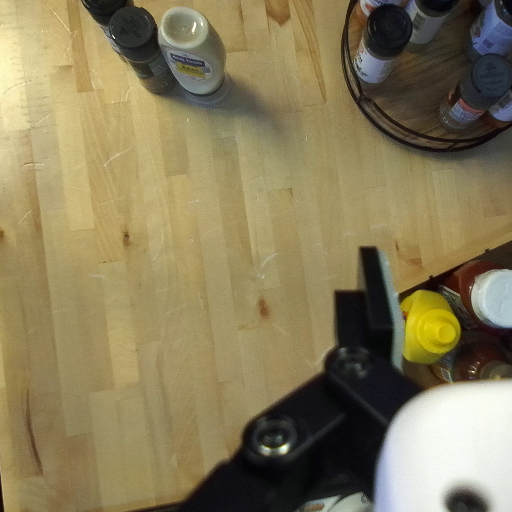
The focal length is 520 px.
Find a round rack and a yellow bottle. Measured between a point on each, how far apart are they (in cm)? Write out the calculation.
Round rack: pixel (398, 103), depth ~ 59.7 cm
Yellow bottle: pixel (431, 329), depth ~ 45.8 cm
Difference in the image plane ~ 24.2 cm
Depth difference = 59.7 - 45.8 = 13.9 cm
Distance = sqrt(difference in the image plane**2 + depth difference**2) = sqrt(24.2**2 + 13.9**2) = 27.9 cm
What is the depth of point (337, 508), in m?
0.57
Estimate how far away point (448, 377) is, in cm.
51.0
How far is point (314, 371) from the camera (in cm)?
59.6
